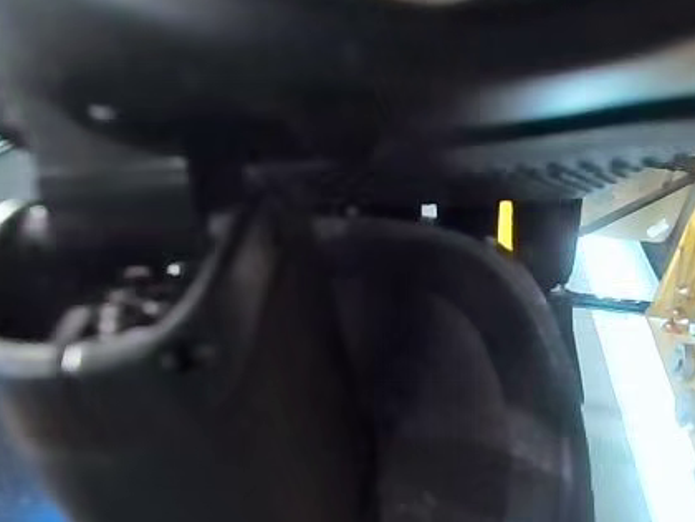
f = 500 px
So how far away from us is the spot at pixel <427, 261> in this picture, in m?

0.087

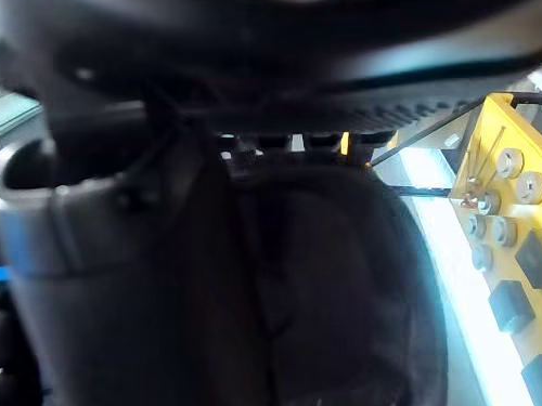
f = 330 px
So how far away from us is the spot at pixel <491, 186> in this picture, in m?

0.940

